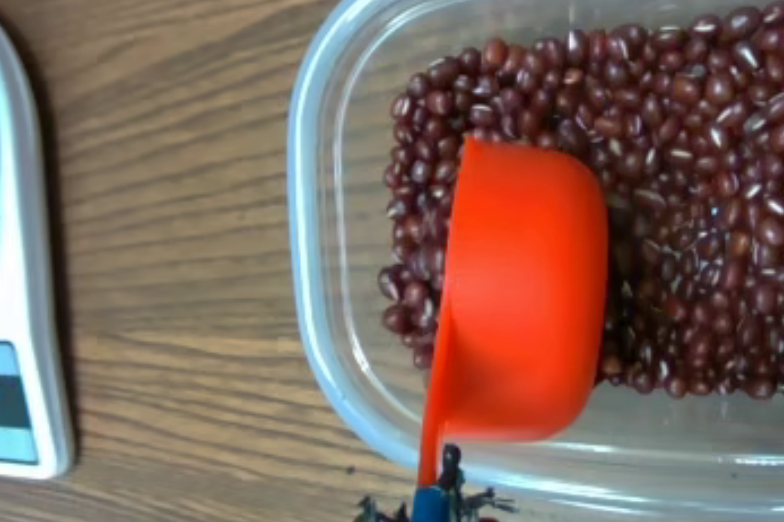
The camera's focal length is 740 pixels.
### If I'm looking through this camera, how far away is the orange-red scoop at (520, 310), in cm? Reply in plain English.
The range from the camera to the orange-red scoop at (520, 310) is 12.8 centimetres.

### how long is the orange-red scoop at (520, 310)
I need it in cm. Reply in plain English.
Along its longest axis, the orange-red scoop at (520, 310) measures 5.6 centimetres.

